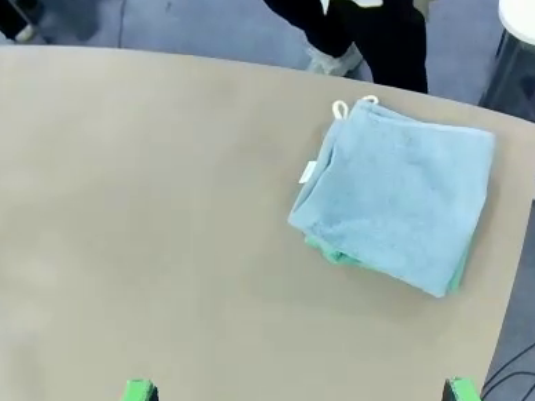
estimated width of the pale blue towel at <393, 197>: 18 centimetres.
